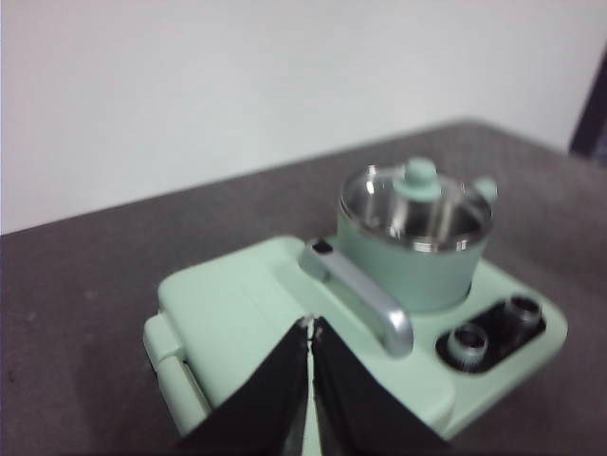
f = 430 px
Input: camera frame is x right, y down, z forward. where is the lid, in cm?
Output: 16.4, -2.2, 48.6
